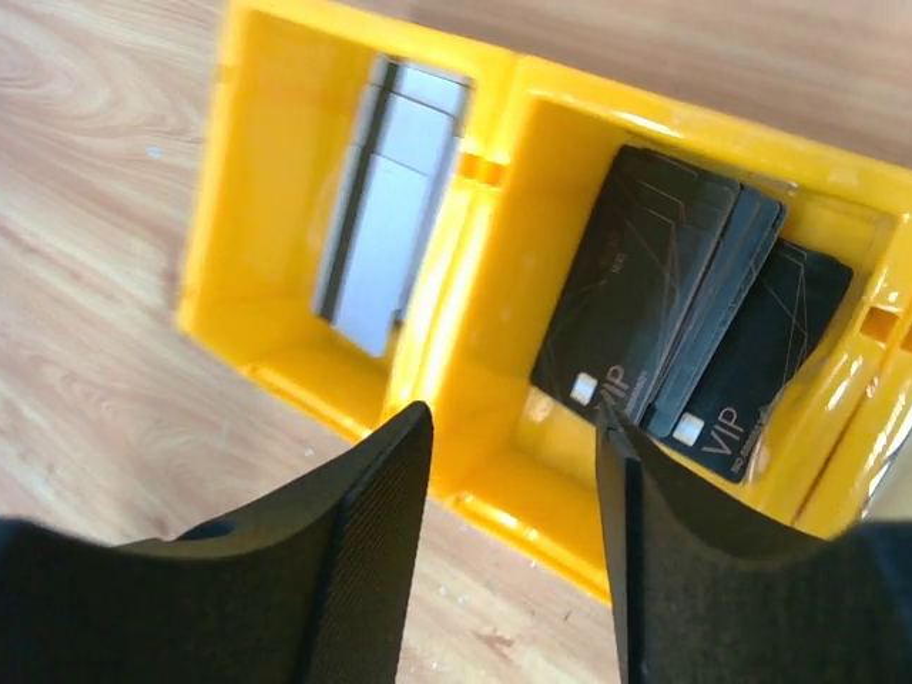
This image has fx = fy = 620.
**Scanning the image from left to right, would you reach the card located at (x=794, y=298) before or after the gripper?**
After

**Pulling the card located at (x=794, y=298) to centre it in the picture: is the leading edge its left or right side?**
Left

